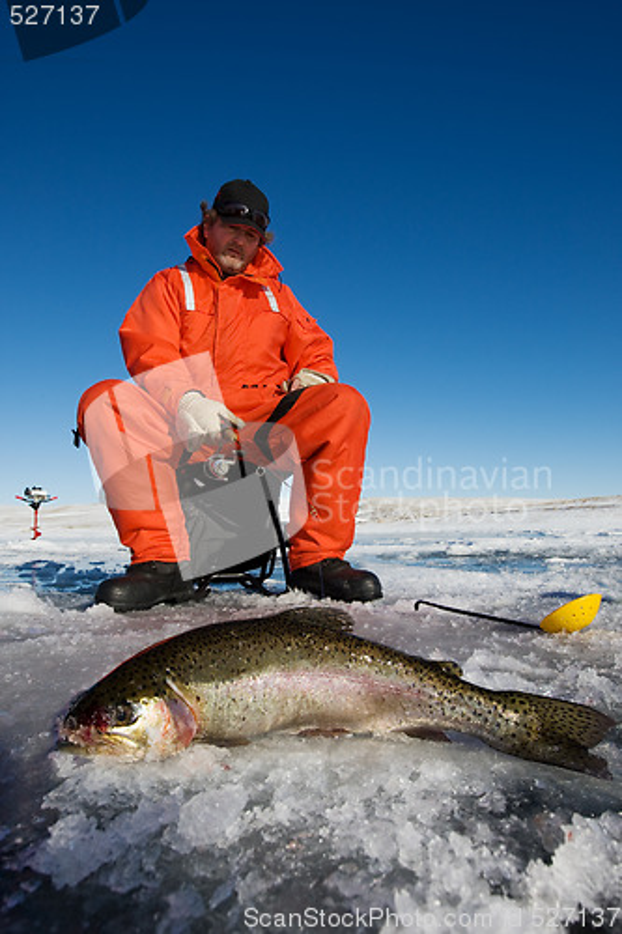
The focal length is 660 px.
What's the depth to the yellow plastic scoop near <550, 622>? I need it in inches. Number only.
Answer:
56.5
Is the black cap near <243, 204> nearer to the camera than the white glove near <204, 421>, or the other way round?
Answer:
white glove
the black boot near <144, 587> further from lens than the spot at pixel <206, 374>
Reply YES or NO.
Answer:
NO
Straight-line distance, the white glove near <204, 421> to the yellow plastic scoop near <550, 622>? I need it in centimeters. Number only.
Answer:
98.6
